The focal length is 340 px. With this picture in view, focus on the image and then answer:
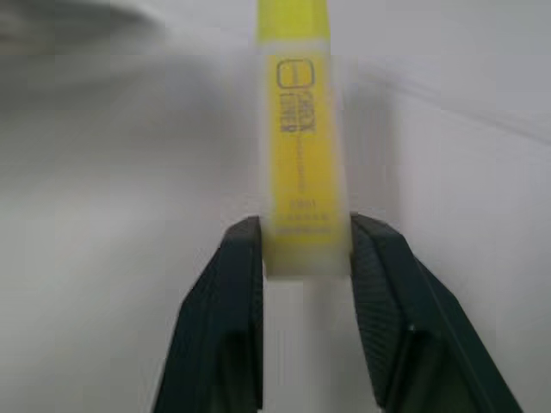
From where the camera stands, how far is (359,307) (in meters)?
0.078

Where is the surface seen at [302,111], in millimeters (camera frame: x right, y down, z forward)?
(9, -26, 93)

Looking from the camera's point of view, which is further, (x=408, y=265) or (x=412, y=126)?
(x=412, y=126)

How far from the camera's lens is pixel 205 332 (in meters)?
0.061

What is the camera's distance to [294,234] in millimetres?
86

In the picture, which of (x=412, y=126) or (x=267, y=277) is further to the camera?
(x=412, y=126)

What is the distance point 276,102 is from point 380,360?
0.069m

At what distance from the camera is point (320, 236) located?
0.085m

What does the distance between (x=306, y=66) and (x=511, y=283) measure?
0.091 meters

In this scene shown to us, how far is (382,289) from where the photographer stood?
0.066 m

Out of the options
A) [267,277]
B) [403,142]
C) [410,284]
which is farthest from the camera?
[403,142]

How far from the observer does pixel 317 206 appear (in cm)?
8.7

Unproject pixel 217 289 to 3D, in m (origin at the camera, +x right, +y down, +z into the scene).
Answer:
(-0.011, 0.016, 0.067)

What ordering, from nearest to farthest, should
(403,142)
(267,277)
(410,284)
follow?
1. (410,284)
2. (267,277)
3. (403,142)

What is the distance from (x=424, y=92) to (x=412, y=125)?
0.076ft

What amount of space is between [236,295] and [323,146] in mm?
46

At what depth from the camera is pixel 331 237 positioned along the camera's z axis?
0.085 metres

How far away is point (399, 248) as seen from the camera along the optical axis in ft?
0.232

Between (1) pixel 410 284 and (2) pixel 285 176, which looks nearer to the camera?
(1) pixel 410 284

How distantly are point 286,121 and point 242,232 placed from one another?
0.113 feet

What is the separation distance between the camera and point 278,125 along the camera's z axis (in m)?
0.094

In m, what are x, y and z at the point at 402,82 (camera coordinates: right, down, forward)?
(0.064, -0.060, 0.163)
